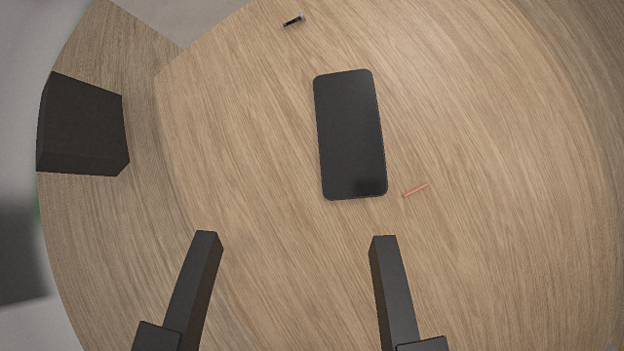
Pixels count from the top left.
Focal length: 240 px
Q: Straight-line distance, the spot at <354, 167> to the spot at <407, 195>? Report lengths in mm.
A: About 68 millimetres.
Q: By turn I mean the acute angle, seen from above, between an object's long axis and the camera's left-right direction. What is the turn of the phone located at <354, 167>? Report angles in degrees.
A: About 85°.
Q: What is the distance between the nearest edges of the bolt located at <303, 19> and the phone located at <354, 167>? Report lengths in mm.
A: About 97 millimetres.
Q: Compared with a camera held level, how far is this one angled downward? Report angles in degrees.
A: About 76°.
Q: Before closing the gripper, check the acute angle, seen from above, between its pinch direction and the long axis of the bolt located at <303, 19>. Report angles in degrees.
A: About 22°.
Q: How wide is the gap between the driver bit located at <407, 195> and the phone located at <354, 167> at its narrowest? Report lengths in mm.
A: About 19 millimetres.
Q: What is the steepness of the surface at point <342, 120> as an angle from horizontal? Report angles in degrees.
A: About 0°.
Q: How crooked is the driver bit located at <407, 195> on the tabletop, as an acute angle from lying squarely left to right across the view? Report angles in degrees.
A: About 25°.
